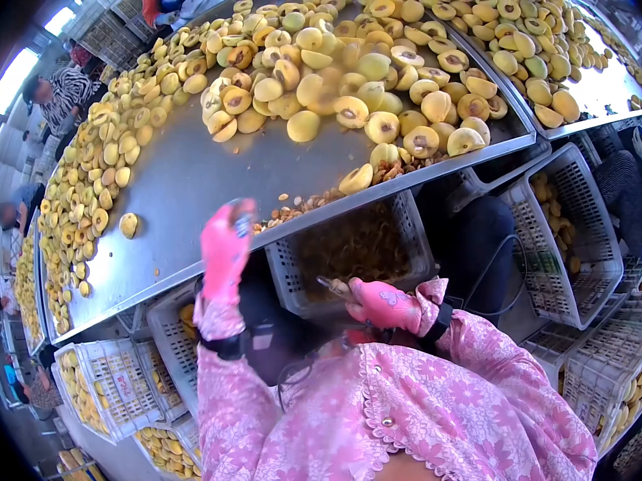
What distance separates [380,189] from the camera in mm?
371

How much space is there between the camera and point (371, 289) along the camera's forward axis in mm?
356

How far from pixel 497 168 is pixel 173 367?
131.7 centimetres

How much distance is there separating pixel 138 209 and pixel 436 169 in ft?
2.495

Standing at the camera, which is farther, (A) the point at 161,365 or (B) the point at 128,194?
(A) the point at 161,365

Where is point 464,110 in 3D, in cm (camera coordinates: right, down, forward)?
(28.2, -26.4, 38.2)

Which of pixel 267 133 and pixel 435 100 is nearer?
pixel 435 100

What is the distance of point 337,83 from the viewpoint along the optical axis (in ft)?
1.389

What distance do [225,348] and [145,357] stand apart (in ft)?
2.548

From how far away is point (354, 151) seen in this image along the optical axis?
0.446 metres

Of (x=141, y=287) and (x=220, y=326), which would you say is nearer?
(x=220, y=326)

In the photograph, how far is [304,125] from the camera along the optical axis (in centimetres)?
44.9

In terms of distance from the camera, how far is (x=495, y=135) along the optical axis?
405 mm

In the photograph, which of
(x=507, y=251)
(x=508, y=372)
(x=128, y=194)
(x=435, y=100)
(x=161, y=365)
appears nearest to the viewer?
(x=508, y=372)

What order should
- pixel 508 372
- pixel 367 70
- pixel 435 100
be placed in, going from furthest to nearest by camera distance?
1. pixel 367 70
2. pixel 435 100
3. pixel 508 372

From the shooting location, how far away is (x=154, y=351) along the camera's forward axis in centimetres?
78.2

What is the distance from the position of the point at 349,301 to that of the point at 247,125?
42.2cm

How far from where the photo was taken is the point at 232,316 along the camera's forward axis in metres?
0.282

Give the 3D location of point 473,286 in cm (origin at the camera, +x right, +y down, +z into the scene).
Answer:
(24.2, 7.4, 33.5)

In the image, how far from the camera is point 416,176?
0.361 meters

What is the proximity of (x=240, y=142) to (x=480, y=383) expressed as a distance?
0.615 m

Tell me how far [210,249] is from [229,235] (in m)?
0.032

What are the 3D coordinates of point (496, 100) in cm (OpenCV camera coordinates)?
(36.9, -30.4, 36.4)
